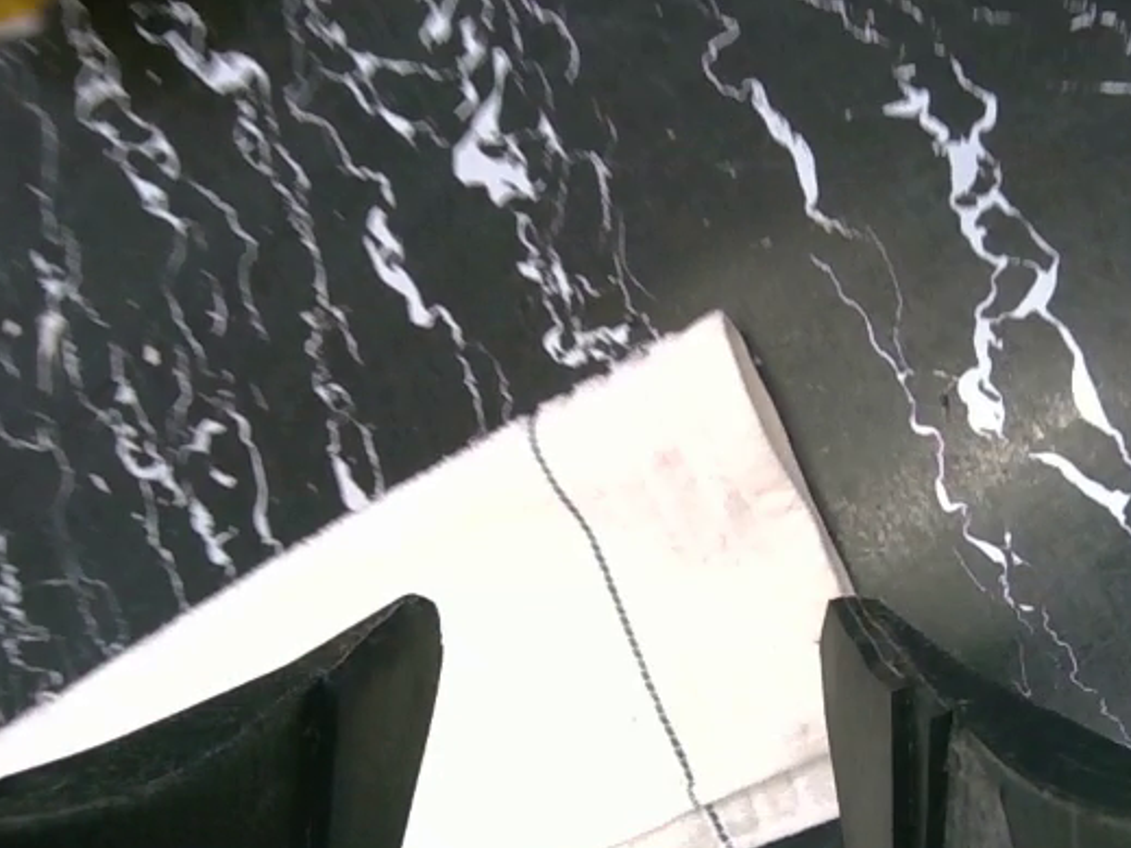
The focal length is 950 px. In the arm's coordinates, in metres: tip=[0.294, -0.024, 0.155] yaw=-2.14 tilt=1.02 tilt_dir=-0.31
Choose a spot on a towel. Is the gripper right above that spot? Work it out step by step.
Towel: pixel (613, 546)
Going straight down, the gripper lands at: (831, 603)
Error right in the picture ≈ -0.071 m
Error up in the picture ≈ 0.019 m
Picture right, in the arm's axes = (cos(yaw), sin(yaw)) = (cos(-2.14), sin(-2.14)) = (-0.539, -0.842)
Picture up, in the arm's axes = (-sin(yaw), cos(yaw)) = (0.842, -0.539)
Move = error right * picture right + error up * picture up = -0.071 * (-0.539, -0.842) + 0.019 * (0.842, -0.539) = (0.054, 0.050) m
Goal = tip + move = (0.294, -0.024) + (0.054, 0.050) = (0.348, 0.026) m
Distance to move = sqrt(0.054^2 + 0.050^2) = 0.074 m
Lined up (within 0.02 m)? 0.074 >= 0.02, so no
